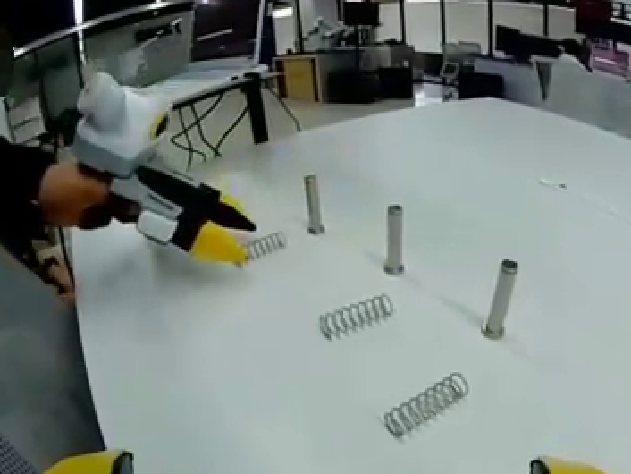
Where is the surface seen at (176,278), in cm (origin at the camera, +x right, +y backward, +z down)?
(-13.3, -34.2, 3.6)

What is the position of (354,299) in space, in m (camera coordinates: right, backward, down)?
(0.030, -0.288, 0.048)

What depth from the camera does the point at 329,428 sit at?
0.191m

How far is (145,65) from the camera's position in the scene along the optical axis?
4.855 meters

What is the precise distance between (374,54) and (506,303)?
5.072 metres

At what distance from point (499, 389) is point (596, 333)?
0.105m

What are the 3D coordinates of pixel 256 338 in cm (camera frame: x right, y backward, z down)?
(-4.2, -26.0, 7.2)

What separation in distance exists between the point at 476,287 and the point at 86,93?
1.133ft

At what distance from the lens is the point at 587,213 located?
38.2 centimetres

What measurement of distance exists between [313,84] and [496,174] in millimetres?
4588

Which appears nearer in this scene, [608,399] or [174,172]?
[608,399]

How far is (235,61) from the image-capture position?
2.040 feet

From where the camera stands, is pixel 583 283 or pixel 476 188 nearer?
pixel 583 283

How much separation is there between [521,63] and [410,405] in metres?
4.836

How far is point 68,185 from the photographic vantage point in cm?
27.3

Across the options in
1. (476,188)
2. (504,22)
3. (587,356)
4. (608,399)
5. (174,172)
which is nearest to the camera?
(608,399)

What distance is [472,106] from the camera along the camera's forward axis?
3.113 ft

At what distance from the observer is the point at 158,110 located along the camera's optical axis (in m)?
0.277

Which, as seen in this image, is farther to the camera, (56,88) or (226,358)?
(56,88)

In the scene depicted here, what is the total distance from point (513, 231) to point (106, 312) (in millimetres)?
407

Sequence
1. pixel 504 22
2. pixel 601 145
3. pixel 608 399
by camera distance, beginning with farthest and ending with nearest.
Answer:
pixel 504 22
pixel 601 145
pixel 608 399

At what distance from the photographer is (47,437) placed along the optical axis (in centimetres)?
17.8

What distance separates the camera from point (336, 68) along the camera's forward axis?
455.3 centimetres
